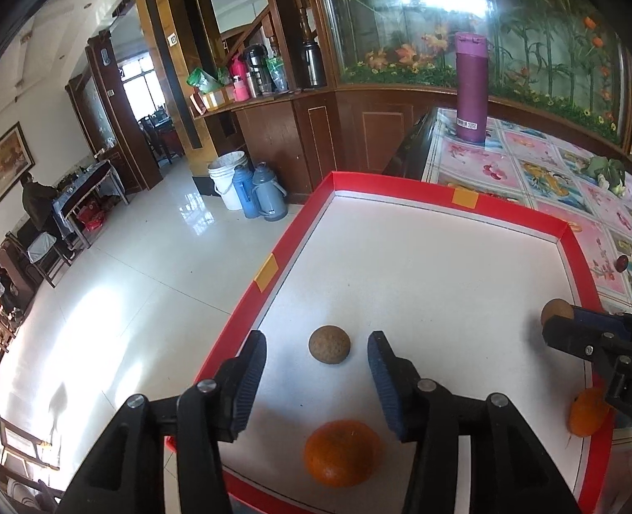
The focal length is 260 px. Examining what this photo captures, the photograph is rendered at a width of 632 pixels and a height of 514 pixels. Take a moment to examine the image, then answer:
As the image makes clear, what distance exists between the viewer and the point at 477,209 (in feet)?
0.674

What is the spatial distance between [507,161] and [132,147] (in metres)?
3.655

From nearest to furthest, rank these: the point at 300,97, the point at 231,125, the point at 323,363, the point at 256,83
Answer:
1. the point at 323,363
2. the point at 300,97
3. the point at 256,83
4. the point at 231,125

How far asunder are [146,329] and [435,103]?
1948mm

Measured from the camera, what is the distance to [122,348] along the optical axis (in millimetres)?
1095

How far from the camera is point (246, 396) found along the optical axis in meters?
0.080

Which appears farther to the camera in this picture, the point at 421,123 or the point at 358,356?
the point at 421,123

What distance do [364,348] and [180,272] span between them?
5.169 ft

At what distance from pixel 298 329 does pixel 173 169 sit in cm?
387.1

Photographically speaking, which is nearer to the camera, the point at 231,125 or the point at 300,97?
the point at 300,97

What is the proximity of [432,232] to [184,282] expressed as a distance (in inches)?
58.26

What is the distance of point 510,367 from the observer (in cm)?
11.4

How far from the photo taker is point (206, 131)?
163.5cm

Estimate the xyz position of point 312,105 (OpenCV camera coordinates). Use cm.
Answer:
(-2.1, -82.8, 121.9)

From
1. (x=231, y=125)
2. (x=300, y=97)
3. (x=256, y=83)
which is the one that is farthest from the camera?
(x=231, y=125)

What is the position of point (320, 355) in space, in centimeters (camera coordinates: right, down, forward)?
(0.2, 5.2, 12.8)

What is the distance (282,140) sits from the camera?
1.383m

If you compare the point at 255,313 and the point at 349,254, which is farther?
the point at 349,254

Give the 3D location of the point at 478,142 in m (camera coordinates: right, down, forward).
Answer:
(0.303, -0.219, 0.376)

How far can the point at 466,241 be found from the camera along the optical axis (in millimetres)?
194

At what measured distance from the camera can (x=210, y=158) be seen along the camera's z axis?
5.970 ft

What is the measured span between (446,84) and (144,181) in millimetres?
3451

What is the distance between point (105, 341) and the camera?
3.758 ft
